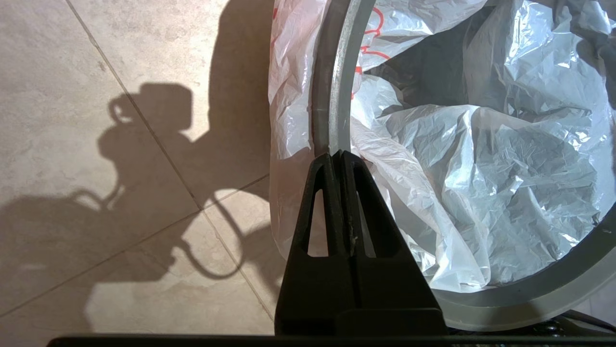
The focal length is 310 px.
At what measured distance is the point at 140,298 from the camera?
16.34 inches

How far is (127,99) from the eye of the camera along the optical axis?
35.3 centimetres

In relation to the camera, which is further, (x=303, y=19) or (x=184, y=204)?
(x=184, y=204)

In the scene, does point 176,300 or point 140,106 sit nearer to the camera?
point 140,106

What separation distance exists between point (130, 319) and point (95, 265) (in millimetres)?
90

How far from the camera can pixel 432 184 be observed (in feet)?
0.77

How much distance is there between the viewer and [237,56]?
0.37 meters

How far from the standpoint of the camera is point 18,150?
0.34m

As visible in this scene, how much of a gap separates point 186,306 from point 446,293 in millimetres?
376

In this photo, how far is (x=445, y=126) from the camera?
242 mm

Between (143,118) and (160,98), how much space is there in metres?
0.03

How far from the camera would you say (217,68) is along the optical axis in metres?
0.37

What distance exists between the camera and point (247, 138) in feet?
1.32

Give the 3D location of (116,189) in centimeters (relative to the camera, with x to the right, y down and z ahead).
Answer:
(-22.5, 1.4, 37.3)

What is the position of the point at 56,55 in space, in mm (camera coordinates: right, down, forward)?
(-260, -129, 326)

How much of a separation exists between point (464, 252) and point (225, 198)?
305 millimetres
